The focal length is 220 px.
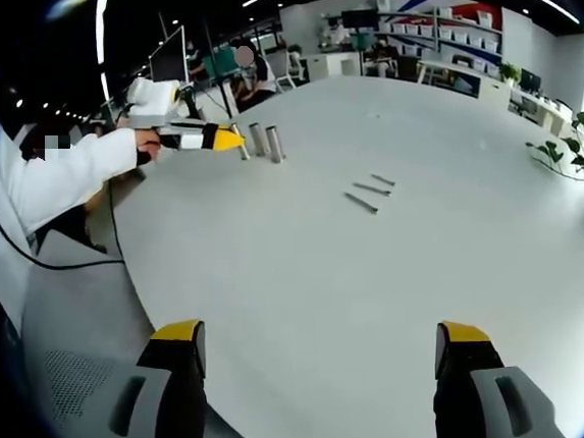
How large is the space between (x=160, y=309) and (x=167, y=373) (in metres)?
0.216

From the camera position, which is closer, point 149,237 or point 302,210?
point 302,210

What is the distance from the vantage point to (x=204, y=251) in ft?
0.866

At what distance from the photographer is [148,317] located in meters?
0.209

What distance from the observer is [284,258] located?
22.9 centimetres

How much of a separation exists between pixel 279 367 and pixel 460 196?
302 millimetres

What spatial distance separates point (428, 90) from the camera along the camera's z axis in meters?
0.633

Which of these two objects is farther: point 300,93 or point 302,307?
point 300,93

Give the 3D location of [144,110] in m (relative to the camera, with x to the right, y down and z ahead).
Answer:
(-0.202, -0.148, 0.213)

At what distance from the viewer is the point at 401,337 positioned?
14.3 cm

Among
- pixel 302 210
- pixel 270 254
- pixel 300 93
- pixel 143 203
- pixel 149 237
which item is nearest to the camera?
pixel 270 254

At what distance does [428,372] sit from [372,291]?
93mm

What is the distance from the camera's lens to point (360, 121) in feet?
1.453

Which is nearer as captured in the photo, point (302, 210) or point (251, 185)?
point (302, 210)

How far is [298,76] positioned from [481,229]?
3773 millimetres

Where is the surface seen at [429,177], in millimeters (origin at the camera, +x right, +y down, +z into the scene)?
(201, -64, 268)

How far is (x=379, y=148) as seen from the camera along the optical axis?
0.348 meters

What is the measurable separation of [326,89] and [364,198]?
0.676 m

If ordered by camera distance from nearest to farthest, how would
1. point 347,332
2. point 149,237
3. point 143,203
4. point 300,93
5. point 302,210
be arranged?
point 347,332, point 302,210, point 149,237, point 143,203, point 300,93

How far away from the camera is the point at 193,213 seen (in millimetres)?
329

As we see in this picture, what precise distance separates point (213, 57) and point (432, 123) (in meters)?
1.877

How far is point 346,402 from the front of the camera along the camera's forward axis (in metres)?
0.117

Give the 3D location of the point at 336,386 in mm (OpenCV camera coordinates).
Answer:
(32, 131, 129)
